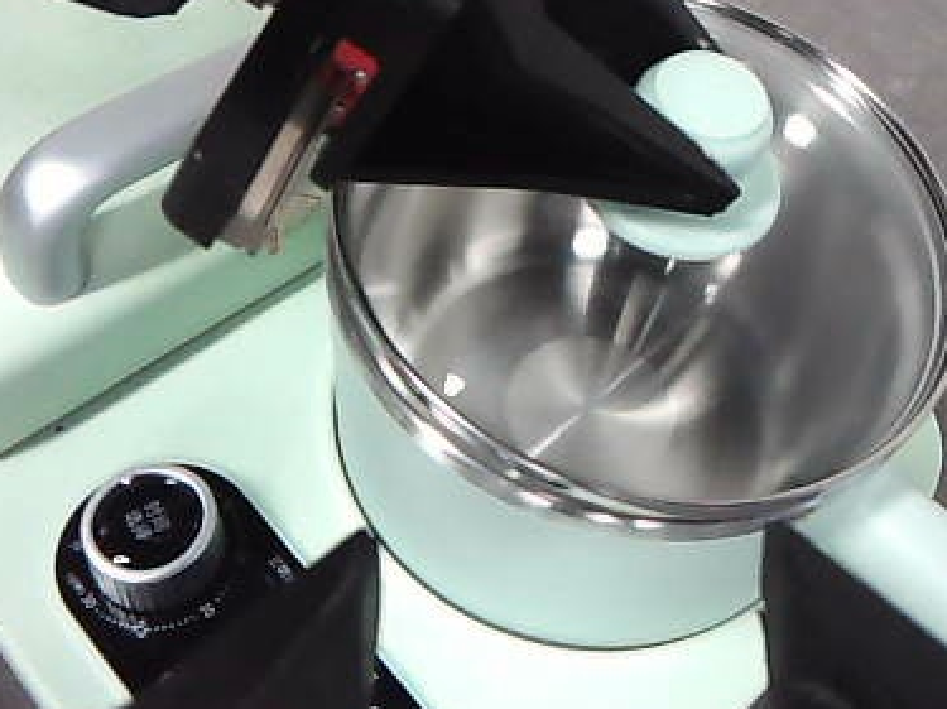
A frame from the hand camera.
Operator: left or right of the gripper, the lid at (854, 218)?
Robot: Right, as far as I can tell.
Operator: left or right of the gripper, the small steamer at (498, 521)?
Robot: Left, as far as I can tell.
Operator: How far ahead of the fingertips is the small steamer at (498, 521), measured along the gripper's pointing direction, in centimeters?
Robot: 11.5 centimeters ahead.
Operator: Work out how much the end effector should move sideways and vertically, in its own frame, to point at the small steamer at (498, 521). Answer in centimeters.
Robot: Shift 1.6 centimeters left and 6.8 centimeters down.
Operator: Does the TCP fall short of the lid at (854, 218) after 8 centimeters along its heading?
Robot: Yes
